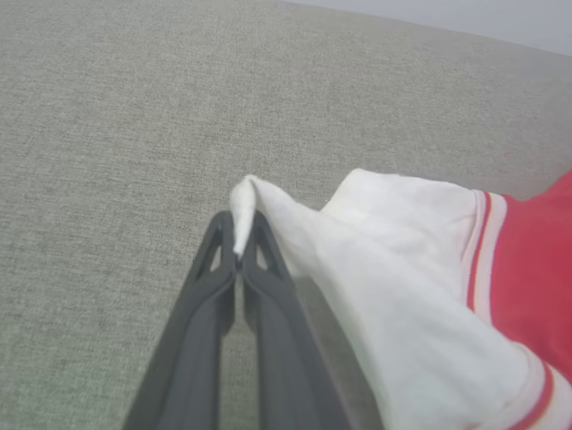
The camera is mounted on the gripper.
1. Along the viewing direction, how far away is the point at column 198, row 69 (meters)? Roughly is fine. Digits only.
0.25
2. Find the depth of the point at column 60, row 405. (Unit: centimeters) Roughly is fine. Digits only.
12
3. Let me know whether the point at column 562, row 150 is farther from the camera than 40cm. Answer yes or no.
no
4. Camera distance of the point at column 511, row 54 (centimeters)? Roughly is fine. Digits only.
38
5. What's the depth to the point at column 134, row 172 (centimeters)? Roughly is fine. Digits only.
18
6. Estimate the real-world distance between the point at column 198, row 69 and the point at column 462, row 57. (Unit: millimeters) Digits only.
247
